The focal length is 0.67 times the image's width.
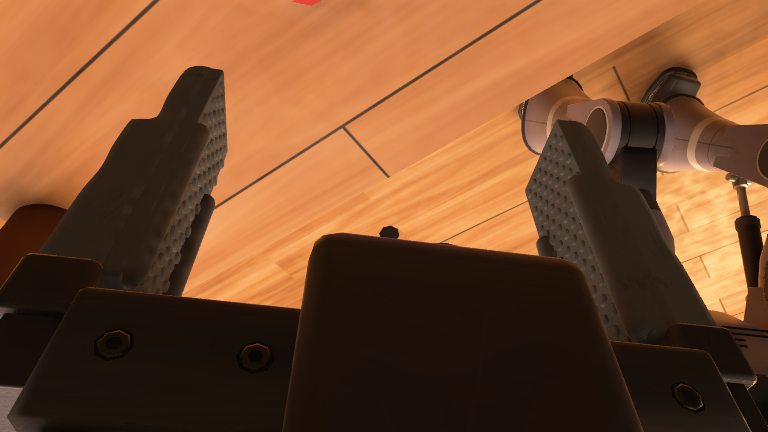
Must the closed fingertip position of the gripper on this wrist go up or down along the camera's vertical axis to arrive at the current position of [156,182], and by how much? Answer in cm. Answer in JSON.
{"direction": "down", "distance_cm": 1.8}

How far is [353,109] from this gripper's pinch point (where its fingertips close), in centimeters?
22.9

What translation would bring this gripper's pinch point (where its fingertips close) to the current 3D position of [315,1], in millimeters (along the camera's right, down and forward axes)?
(-40, -98, 140)

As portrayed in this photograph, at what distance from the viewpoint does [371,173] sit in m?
0.42

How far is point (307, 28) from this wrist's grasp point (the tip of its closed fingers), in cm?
21.2

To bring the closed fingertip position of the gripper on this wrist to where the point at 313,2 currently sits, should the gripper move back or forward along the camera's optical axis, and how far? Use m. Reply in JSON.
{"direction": "forward", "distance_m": 0.140}

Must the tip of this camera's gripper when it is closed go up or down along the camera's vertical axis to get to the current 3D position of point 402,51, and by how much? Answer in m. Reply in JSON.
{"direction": "up", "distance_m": 0.086}

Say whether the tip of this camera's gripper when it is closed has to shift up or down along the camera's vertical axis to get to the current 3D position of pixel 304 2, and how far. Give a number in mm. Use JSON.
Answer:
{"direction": "up", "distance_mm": 97}

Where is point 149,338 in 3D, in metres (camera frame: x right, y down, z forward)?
(-0.030, 0.016, 0.067)

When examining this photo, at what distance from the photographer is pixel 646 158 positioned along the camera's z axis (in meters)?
0.78

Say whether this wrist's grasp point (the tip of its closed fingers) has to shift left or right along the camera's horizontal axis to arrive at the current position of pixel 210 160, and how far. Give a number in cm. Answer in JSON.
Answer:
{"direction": "left", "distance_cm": 4.7}

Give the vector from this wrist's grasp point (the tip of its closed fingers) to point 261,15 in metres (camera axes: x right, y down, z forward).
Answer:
(-0.079, -0.104, 0.175)

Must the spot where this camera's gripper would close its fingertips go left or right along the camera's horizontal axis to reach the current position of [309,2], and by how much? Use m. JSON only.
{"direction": "left", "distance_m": 0.044}

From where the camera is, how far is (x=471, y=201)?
1469mm

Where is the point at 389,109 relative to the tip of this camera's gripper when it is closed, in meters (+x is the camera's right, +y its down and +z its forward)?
(0.003, -0.053, 0.221)

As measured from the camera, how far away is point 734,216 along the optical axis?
1.50 meters

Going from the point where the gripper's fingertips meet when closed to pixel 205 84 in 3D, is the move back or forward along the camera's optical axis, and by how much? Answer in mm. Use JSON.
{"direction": "back", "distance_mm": 22}
